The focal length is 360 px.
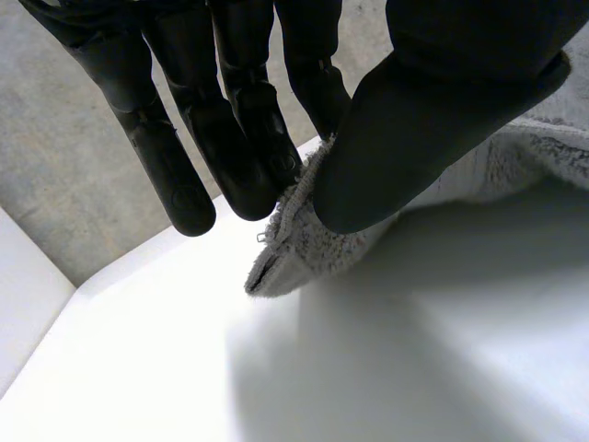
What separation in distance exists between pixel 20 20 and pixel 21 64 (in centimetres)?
5.8

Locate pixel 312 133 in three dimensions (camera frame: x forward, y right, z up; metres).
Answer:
(0.660, 0.031, 0.166)

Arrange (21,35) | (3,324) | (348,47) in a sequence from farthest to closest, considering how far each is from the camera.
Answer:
1. (348,47)
2. (21,35)
3. (3,324)

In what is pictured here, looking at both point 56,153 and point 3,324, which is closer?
point 3,324

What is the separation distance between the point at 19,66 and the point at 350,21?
52.1cm

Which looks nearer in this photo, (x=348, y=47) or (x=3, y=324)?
(x=3, y=324)

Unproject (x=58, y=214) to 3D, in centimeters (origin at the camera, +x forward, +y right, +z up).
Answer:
(58.1, -38.4, 1.6)

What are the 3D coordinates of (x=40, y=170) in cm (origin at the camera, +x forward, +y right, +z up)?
(55.9, -39.7, 8.3)

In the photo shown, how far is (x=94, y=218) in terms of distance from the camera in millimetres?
597

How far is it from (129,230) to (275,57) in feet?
1.266

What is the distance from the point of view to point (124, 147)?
58.2 cm

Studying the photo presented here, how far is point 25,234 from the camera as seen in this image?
0.565 meters

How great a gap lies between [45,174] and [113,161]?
4.02 inches

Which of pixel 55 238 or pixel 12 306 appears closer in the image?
pixel 12 306

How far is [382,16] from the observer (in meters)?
0.639

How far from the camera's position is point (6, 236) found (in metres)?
0.523

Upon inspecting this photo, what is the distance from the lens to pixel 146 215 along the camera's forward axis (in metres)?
0.618

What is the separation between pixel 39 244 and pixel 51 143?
0.546 feet

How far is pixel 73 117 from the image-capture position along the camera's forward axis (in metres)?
0.552

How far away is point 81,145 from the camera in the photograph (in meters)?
0.565

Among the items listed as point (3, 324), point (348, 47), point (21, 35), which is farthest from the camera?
point (348, 47)

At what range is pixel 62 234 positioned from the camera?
0.590 metres

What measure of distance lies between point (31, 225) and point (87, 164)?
13.4 cm
